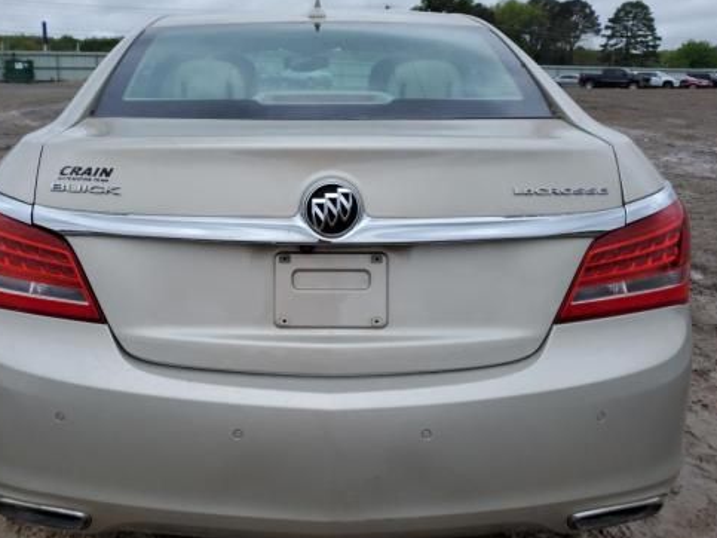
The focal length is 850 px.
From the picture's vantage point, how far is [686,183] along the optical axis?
32.2ft

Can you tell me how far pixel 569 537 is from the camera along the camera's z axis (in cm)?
277

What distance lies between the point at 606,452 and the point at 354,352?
636 millimetres

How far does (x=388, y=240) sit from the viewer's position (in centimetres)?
187

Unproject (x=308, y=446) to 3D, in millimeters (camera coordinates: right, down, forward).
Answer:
(-111, 388, 1858)

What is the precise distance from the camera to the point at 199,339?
1.91 meters

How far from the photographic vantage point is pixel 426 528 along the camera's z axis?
197cm

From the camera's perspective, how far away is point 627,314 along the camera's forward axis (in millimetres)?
2043

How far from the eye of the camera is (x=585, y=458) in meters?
1.98

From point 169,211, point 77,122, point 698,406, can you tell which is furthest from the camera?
point 698,406

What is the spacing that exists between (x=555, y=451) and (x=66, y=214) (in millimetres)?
1235

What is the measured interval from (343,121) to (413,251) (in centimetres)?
50

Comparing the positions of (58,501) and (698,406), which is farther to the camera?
(698,406)

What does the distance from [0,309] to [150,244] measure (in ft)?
1.38

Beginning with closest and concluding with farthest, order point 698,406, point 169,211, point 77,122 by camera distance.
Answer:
1. point 169,211
2. point 77,122
3. point 698,406

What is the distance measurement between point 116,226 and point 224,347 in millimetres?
363

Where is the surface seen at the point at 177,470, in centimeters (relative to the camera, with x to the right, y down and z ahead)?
(-41, 45, 189)

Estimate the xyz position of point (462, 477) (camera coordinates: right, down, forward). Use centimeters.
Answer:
(23, 47, 192)

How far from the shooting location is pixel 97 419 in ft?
6.20

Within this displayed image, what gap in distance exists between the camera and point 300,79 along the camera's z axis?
2.86 meters

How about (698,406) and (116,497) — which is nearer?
(116,497)

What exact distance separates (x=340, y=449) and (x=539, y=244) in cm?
64

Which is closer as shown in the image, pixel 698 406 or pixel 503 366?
pixel 503 366
